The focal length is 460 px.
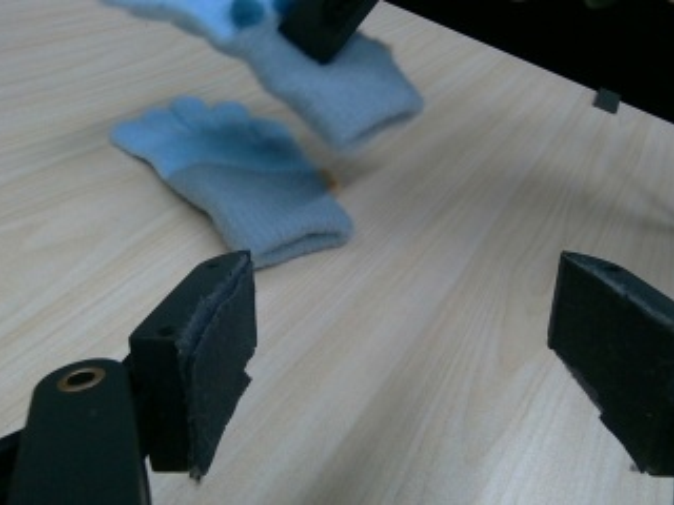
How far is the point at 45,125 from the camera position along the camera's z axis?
24.2 centimetres

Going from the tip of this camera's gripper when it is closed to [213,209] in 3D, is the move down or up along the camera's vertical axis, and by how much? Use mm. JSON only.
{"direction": "up", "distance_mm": 26}

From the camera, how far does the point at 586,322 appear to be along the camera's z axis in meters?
0.08

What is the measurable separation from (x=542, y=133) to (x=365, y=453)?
0.28 meters

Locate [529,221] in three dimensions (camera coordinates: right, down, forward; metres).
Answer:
(0.109, -0.017, 0.252)

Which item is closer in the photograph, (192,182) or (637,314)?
(637,314)

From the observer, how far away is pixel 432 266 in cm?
21.5

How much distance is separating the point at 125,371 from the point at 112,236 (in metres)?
0.15

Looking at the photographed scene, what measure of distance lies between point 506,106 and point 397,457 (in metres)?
0.30

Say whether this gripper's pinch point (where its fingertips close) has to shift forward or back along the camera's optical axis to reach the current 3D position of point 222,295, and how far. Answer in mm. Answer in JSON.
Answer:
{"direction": "back", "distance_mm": 29}

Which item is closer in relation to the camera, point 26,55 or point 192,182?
point 192,182

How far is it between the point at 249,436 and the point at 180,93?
8.63 inches

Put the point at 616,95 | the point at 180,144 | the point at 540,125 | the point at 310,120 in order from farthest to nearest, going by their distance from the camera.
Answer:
the point at 616,95 → the point at 540,125 → the point at 180,144 → the point at 310,120

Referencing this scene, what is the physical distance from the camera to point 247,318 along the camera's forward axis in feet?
0.31

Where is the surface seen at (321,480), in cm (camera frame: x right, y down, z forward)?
(-0.5, 7.1, 14.2)

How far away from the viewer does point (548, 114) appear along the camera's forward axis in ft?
1.17

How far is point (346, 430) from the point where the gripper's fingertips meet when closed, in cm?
6.8

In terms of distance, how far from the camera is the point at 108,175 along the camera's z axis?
0.22 meters

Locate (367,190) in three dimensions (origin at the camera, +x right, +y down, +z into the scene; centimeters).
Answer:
(1.7, -3.4, 24.8)

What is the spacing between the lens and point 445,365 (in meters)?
0.18

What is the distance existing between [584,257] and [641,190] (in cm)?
26.5

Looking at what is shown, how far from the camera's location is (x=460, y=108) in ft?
1.11

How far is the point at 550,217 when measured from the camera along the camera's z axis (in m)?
0.26

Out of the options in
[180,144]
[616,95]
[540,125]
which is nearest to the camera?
[180,144]

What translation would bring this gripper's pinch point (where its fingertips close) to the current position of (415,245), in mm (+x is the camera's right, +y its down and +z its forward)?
(22, -11, 110)

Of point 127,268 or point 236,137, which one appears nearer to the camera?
point 127,268

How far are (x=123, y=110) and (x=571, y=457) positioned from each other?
0.28 metres
